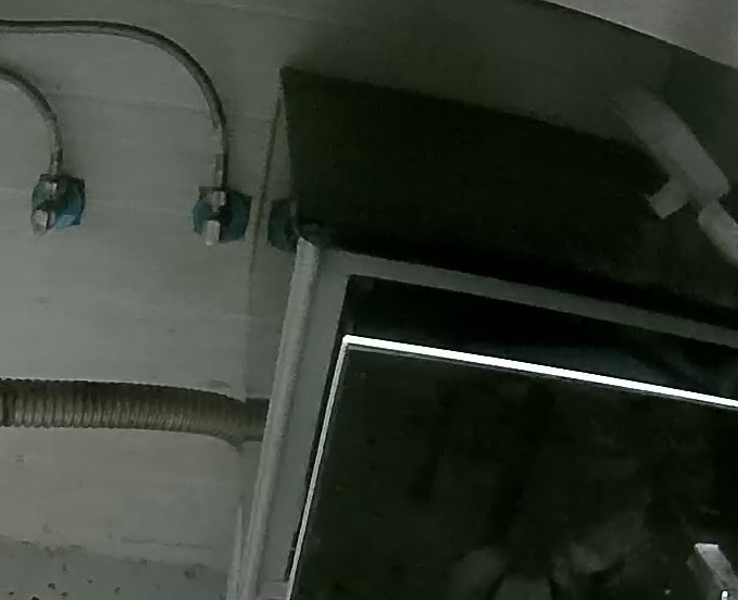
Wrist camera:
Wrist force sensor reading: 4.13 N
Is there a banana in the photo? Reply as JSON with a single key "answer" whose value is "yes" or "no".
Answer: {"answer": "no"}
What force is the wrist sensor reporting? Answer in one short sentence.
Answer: The wrist sensor is reporting a force of 4.13 N.
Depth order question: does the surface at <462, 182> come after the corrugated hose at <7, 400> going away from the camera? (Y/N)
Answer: N
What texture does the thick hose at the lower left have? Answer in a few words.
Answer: Ridged, with closely spaced rings
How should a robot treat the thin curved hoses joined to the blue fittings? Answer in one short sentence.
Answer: Avoid pulling or sharply bending them, so their connections don't come loose.
